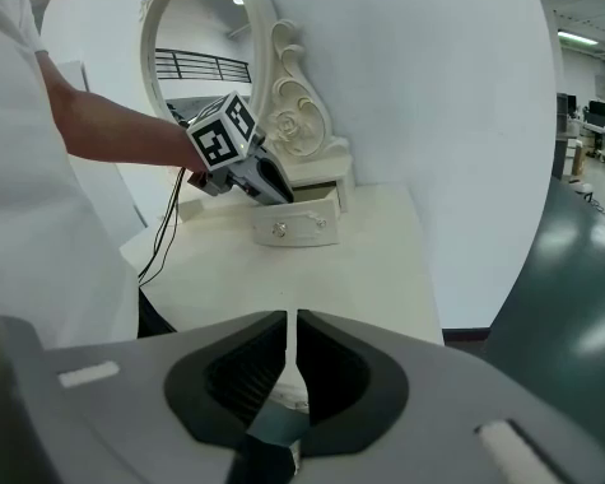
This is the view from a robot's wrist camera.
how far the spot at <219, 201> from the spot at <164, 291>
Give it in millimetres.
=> 370 millimetres
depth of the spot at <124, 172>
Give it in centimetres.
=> 87.0 centimetres
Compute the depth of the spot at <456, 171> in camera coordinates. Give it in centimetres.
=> 35.6 centimetres
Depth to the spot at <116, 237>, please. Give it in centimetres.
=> 92.2 centimetres
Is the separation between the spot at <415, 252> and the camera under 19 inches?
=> yes
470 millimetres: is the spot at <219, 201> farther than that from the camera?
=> yes
